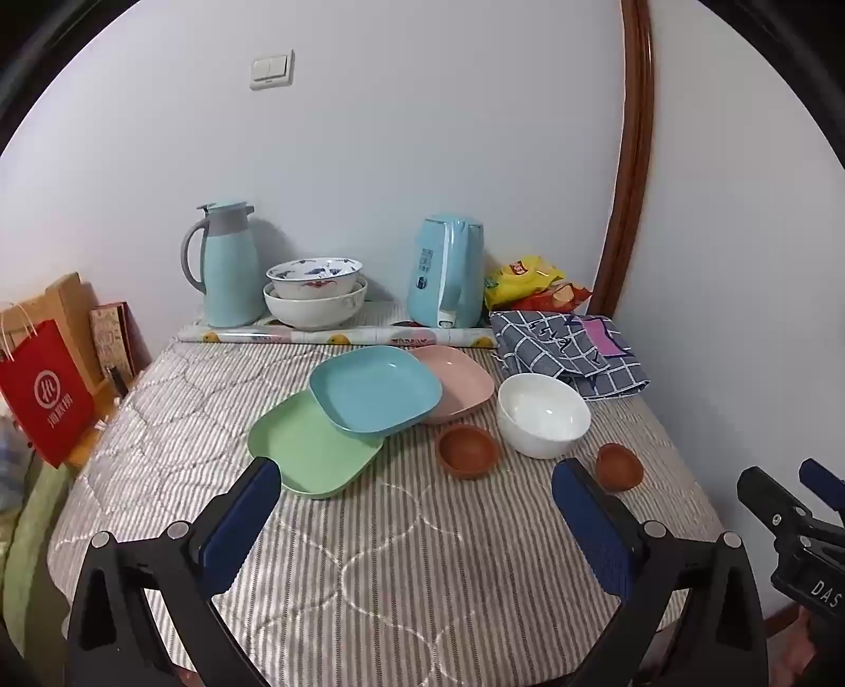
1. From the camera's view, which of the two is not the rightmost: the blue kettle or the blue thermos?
The blue thermos.
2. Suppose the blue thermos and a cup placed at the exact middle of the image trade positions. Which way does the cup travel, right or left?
Left.
